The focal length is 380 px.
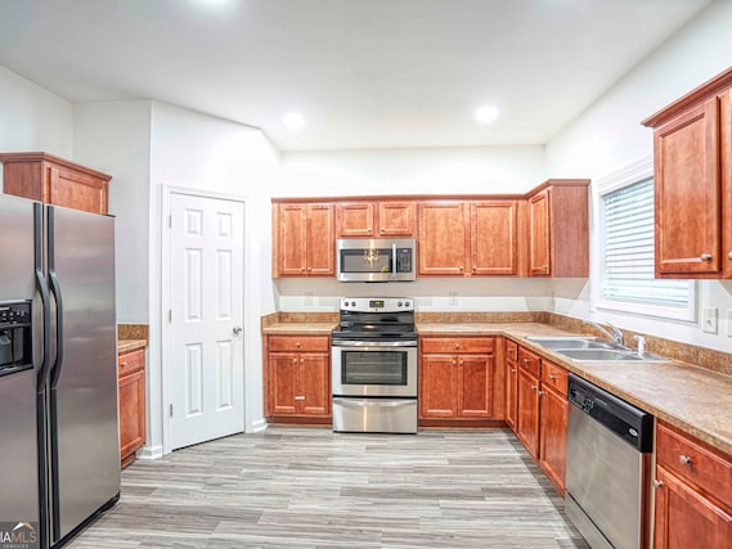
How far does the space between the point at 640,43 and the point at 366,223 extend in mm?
2568

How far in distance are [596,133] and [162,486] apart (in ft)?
14.2

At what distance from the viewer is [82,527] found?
2275mm

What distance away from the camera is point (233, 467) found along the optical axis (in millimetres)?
3027

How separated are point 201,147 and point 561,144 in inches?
137

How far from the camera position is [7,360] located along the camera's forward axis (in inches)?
70.9

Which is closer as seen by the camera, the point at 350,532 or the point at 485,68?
the point at 350,532

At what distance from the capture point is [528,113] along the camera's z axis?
3.46m

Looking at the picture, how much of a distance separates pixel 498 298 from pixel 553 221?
3.99ft

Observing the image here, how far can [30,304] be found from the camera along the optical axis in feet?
6.24

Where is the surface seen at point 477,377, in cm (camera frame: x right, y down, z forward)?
(107, 98, 366)

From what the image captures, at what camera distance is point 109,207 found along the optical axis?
3217 millimetres

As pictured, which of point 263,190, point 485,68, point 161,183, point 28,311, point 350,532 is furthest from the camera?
point 263,190

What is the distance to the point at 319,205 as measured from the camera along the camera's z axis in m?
4.12

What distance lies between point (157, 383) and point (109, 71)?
7.87 ft

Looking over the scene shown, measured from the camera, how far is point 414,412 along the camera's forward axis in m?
3.63

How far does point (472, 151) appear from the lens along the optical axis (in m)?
4.35

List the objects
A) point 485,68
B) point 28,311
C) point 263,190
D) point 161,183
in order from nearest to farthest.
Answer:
point 28,311, point 485,68, point 161,183, point 263,190

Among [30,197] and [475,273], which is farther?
[475,273]

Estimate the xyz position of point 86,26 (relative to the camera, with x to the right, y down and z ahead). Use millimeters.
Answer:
(-1634, -1454, 2263)

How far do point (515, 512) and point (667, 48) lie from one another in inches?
120

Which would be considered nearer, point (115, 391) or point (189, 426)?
point (115, 391)

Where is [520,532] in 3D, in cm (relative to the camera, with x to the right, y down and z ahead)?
(90, 151, 224)
